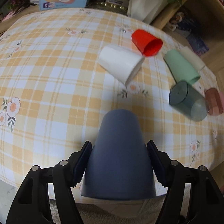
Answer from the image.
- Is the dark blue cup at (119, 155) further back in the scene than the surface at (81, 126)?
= no
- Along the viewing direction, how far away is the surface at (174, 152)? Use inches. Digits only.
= 8
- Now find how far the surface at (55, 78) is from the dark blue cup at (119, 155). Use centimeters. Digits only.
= 17
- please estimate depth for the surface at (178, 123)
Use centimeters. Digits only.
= 21
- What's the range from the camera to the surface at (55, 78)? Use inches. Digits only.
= 7
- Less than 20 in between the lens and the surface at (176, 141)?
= yes
